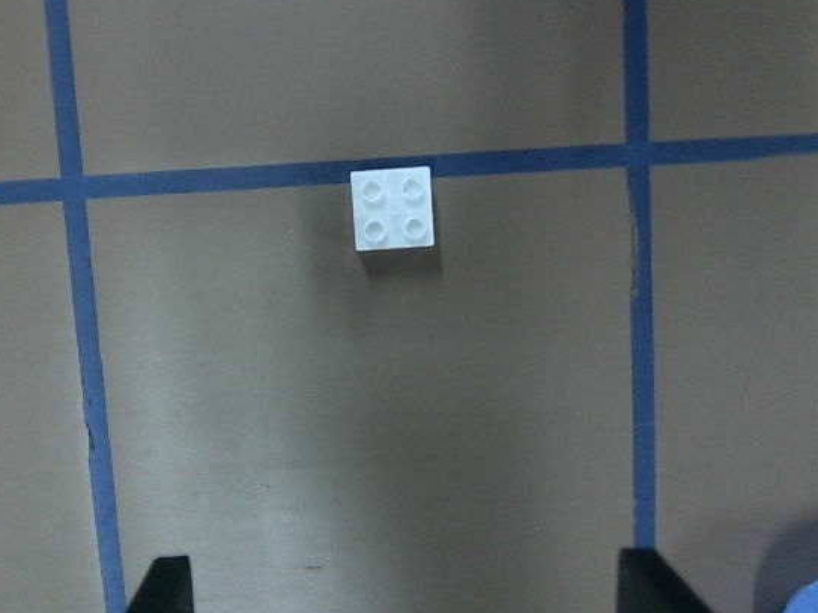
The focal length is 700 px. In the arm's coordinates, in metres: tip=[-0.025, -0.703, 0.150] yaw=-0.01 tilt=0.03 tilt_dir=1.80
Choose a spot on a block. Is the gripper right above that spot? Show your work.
Block: at (393, 209)
Spot straight below the gripper: (378, 420)
Offset right in the picture ≈ 0.007 m
Offset up in the picture ≈ 0.091 m
Picture right, in the arm's axes = (cos(yaw), sin(yaw)) = (cos(-0.01), sin(-0.01)) = (1.000, -0.010)
Picture up, in the arm's axes = (-sin(yaw), cos(yaw)) = (0.010, 1.000)
Move = offset right × picture right + offset up × picture up = 0.007 × (1.000, -0.010) + 0.091 × (0.010, 1.000) = (0.008, 0.091) m
Goal = tip + move = (-0.025, -0.703) + (0.008, 0.091) = (-0.017, -0.612) m
Distance to move = √(0.008² + 0.091²) = 0.091 m
Lined up (within 0.02 m)? 0.091 ≥ 0.02, so no
